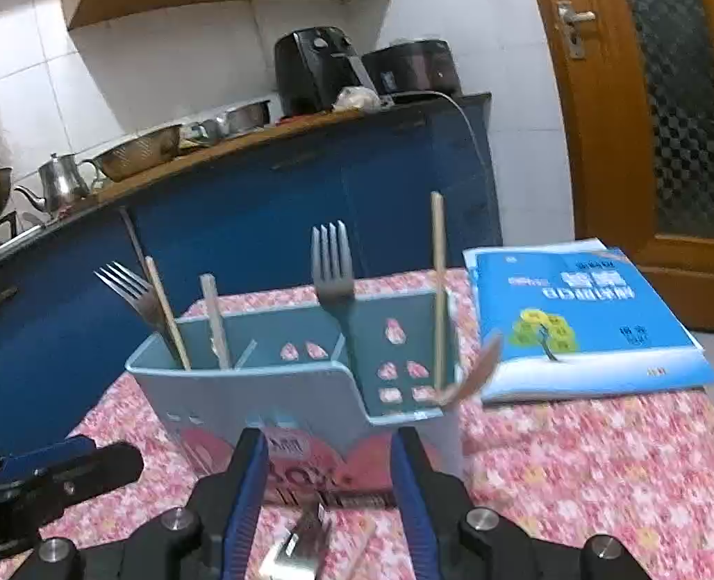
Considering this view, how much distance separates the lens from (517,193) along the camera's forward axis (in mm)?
1471

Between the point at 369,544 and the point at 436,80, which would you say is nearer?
the point at 369,544

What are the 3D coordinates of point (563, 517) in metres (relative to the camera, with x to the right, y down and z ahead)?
(0.116, 0.120, 0.189)

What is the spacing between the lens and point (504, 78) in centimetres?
129.6

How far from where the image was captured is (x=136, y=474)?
0.497 feet

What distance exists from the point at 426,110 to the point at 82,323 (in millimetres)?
1013

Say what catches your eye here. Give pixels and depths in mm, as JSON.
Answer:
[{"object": "table", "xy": [638, 510], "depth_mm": 175}, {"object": "fork", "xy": [291, 572], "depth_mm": 186}, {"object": "blue book", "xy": [583, 322], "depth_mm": 344}]

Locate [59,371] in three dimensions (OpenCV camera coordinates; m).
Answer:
(-0.464, 0.117, 0.540)

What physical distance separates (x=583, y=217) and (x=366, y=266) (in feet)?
2.548

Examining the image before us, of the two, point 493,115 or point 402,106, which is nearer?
point 402,106

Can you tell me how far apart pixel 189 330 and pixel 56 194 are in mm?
863

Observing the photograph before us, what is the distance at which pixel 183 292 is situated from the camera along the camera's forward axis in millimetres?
698

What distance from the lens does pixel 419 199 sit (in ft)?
3.795

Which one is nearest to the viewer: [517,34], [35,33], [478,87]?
[35,33]

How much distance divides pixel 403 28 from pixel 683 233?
1.232 m

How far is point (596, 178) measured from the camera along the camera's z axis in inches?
44.92

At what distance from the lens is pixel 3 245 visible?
0.481 metres

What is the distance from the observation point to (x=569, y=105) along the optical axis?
1125mm
